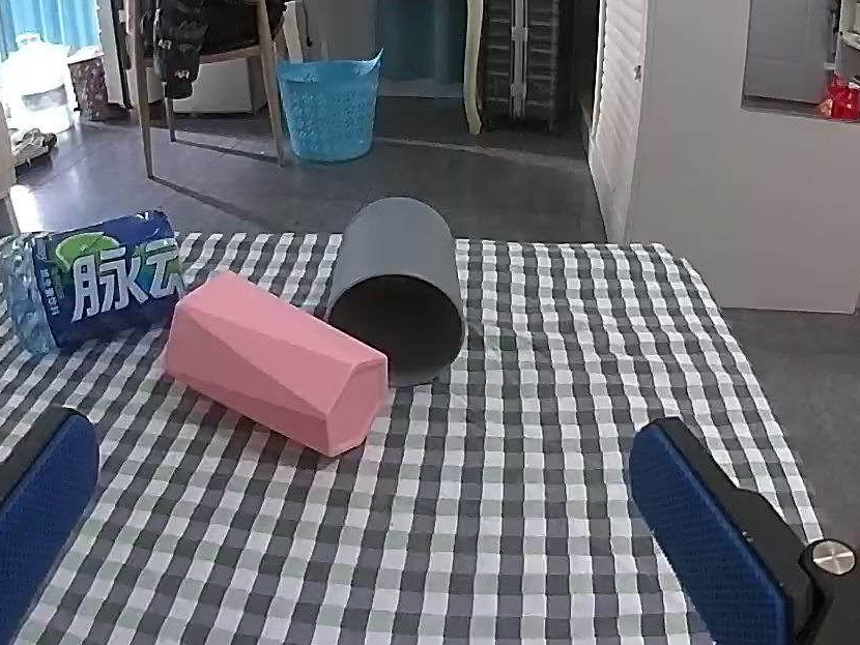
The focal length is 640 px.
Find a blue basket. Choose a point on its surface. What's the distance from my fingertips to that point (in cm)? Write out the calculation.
Where the fingertips would meet: pixel (374, 410), depth ≈ 12.9 cm
Blue basket: pixel (330, 98), depth ≈ 203.7 cm
Ahead = object depth − fingertip depth = 203.7 − 12.9 = 190.8 cm
Right of the fingertips ≈ -12.7 cm
Down from the fingertips ≈ -47.3 cm
Straight-line distance = √(ahead² + right² + down²) = √(190.8² + (-12.7)² + (-47.3)²) = 197.0 cm
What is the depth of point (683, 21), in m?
1.01
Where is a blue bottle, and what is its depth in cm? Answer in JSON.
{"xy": [83, 286], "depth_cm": 34.7}
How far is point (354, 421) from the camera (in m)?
0.28
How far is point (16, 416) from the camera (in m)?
0.31
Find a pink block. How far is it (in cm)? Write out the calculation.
Location: (244, 347)
Edge pixels: (174, 310), (374, 417)
Span in the image = √((374 − 174)² + (417 − 310)²) = 227 px
Physical span ≈ 10.9 cm
Depth = focal length × physical span / span in the image = 640 × 10.9 / 227 = 30.7 cm
